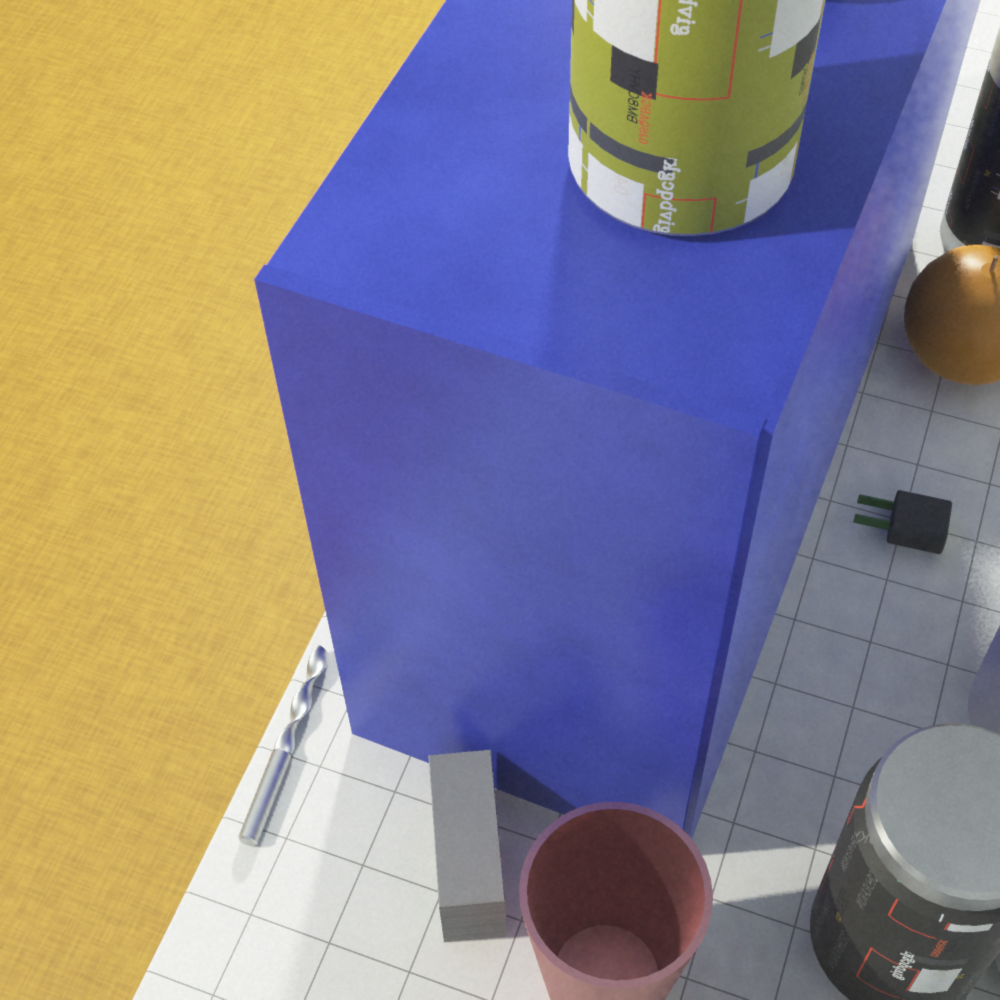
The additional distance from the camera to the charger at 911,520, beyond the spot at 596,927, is 10.4 cm.
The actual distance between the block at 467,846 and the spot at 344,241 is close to 29.0 cm.
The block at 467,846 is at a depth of 67.3 cm.
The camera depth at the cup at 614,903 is 67.7 cm.
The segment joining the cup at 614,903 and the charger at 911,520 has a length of 25.8 cm.
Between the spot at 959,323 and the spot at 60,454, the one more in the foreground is the spot at 959,323.
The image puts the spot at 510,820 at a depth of 72.7 cm.
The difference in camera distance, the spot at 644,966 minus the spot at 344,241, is 18.2 cm.
